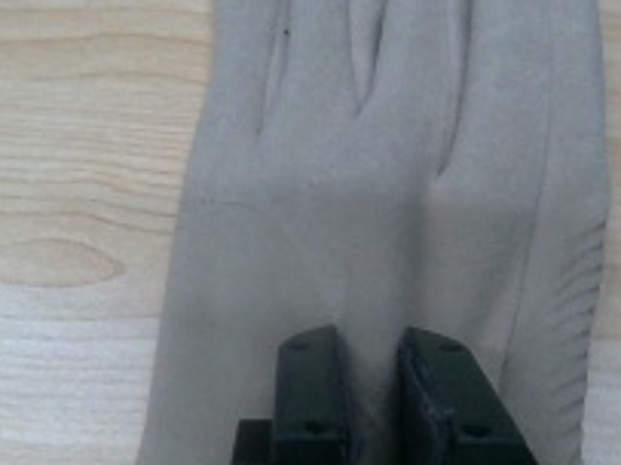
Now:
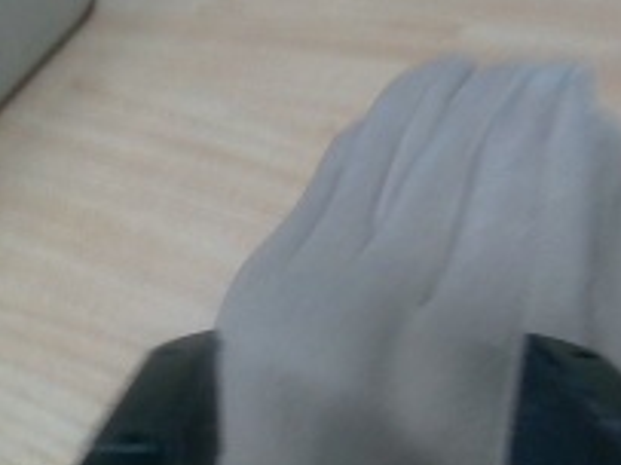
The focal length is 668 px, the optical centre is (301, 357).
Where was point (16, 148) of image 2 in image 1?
out of view
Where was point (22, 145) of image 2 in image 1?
out of view
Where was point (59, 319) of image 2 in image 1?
out of view
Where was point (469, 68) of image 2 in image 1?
out of view
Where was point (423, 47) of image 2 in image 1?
out of view
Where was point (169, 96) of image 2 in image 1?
out of view
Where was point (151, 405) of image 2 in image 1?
on the gripper
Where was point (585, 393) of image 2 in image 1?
on the gripper
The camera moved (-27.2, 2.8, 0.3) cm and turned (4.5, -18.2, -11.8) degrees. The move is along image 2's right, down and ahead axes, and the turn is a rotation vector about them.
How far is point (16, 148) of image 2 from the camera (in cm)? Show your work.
Same point in image 1: out of view, so can't triangulate
Depth by eye ~ 25.5 cm
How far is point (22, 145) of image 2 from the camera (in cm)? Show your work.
Same point in image 1: out of view, so can't triangulate
Depth by eye ~ 25.5 cm
